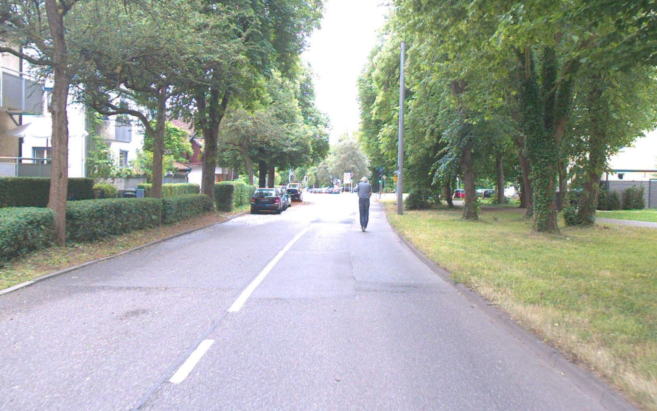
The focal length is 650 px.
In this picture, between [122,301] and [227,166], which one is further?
[227,166]

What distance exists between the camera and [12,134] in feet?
80.1

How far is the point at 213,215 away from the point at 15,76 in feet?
31.9

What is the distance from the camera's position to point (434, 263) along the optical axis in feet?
43.4

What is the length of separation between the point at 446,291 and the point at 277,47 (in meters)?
24.2

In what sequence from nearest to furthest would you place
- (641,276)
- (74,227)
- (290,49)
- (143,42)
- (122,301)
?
1. (122,301)
2. (641,276)
3. (74,227)
4. (143,42)
5. (290,49)

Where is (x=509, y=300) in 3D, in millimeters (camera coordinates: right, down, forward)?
(2326, 1167, 8379)

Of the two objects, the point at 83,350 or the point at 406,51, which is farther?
the point at 406,51

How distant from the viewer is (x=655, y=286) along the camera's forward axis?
9862 mm

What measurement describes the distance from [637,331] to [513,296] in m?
2.64

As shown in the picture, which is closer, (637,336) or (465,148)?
(637,336)

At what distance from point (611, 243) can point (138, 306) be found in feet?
44.6

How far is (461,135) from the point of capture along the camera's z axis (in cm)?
2947

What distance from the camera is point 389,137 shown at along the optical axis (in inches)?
1611

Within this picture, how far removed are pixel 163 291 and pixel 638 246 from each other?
502 inches

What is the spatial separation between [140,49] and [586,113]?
46.4ft

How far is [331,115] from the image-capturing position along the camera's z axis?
69.2 meters

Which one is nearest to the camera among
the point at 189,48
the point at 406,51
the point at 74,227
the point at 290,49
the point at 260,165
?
the point at 74,227

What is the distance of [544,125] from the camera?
19305mm

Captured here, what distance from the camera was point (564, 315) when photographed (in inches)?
288

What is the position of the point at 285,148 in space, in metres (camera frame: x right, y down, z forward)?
(-3.76, -4.77, 57.00)

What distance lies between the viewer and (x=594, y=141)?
25156 mm

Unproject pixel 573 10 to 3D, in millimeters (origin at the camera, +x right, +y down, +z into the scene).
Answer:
(2468, -1868, 6476)
